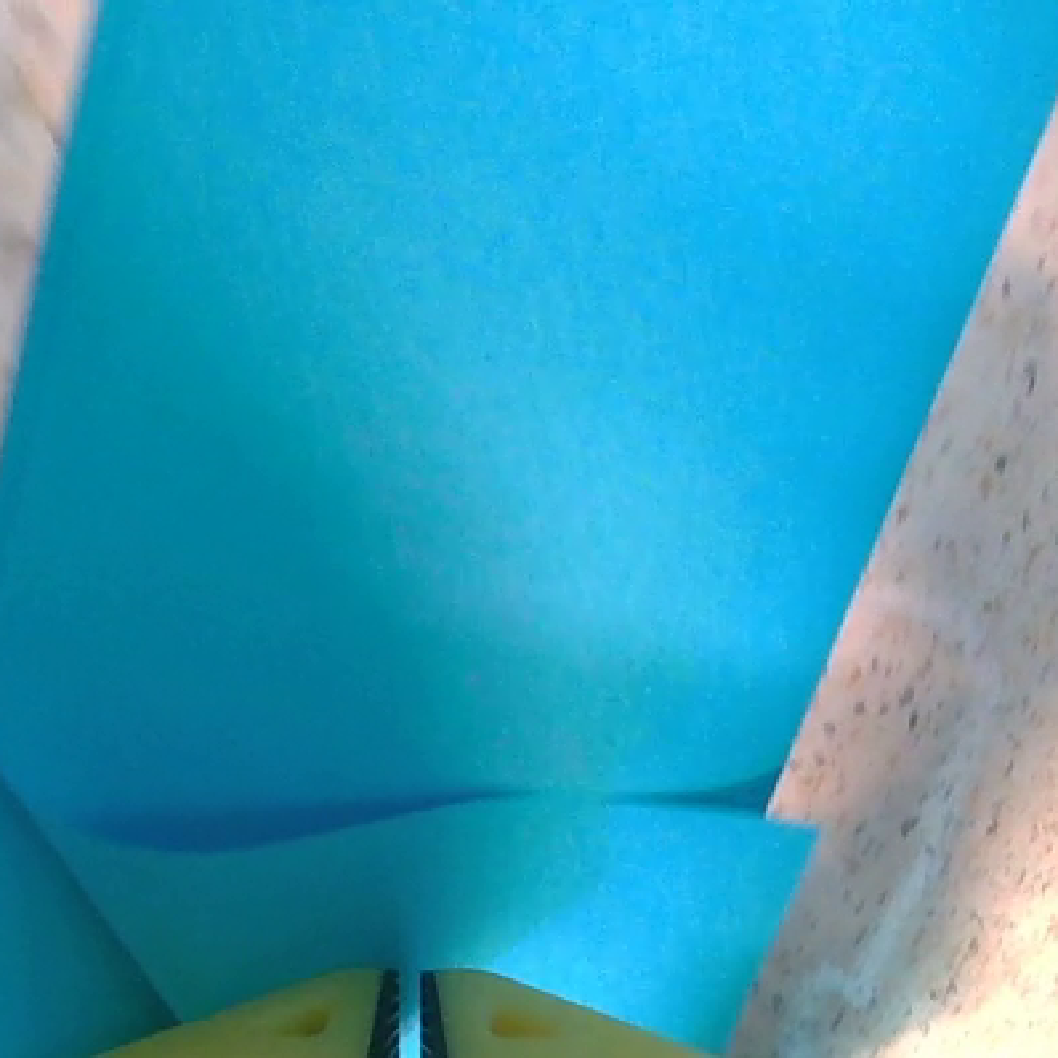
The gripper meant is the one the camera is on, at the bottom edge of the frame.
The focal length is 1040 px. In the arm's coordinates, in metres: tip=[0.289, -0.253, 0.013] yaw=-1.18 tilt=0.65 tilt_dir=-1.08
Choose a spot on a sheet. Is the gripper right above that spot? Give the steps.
Sheet: pixel (530, 455)
Where the gripper would land: (387, 994)
Offset right in the image ~ 0.014 m
Offset up in the image ~ 0.048 m
Image right, in the arm's axes = (cos(yaw), sin(yaw)) = (cos(-1.18), sin(-1.18)) = (0.381, -0.925)
Image up, in the arm's axes = (-sin(yaw), cos(yaw)) = (0.925, 0.381)
Move = offset right * image right + offset up * image up = 0.014 * (0.381, -0.925) + 0.048 * (0.925, 0.381) = (0.050, 0.005) m
Target = tip + move = (0.289, -0.253) + (0.050, 0.005) = (0.339, -0.248) m
Distance to move = sqrt(0.050**2 + 0.005**2) = 0.050 m
Lined up (within 0.02 m)? 0.050 >= 0.02, so no
